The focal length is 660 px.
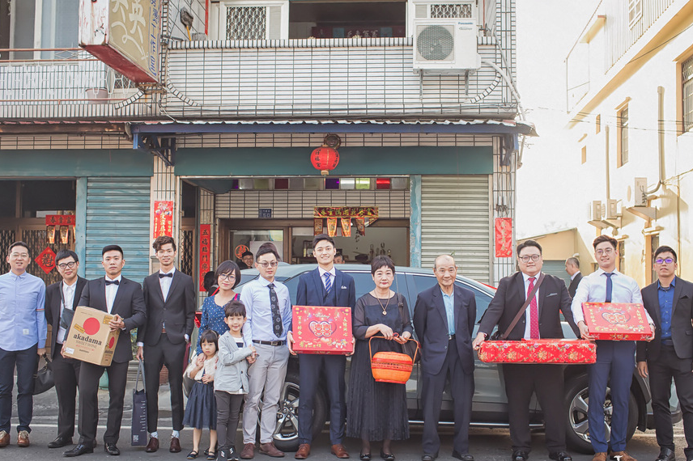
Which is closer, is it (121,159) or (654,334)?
(654,334)

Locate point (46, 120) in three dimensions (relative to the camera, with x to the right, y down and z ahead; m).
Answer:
(-4.50, -1.65, 9.90)

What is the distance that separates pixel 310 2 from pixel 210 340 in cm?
767

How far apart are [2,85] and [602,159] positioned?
16.8 m

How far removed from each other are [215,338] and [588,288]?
3.30 m

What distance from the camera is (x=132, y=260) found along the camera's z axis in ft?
34.8

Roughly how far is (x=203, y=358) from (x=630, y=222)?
15.3 metres

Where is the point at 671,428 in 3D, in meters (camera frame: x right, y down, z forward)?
(2.76, 1.68, 5.52)

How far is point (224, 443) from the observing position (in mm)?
5546

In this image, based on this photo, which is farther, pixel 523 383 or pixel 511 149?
pixel 511 149

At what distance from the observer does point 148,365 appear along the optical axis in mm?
5936

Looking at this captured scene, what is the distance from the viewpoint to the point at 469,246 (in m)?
10.2

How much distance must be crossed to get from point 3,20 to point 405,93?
700cm

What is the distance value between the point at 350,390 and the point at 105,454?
7.44 feet

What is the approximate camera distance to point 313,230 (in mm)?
12233

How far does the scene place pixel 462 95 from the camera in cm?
1018

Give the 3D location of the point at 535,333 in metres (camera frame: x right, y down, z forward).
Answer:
(1.65, 0.90, 5.68)

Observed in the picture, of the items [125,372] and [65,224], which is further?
[65,224]

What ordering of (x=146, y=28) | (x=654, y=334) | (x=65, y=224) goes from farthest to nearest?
(x=65, y=224), (x=146, y=28), (x=654, y=334)

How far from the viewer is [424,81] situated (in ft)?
33.6

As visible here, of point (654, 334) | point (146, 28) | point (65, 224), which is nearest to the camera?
point (654, 334)

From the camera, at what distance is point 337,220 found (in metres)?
12.0

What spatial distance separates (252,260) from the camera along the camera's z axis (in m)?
11.2
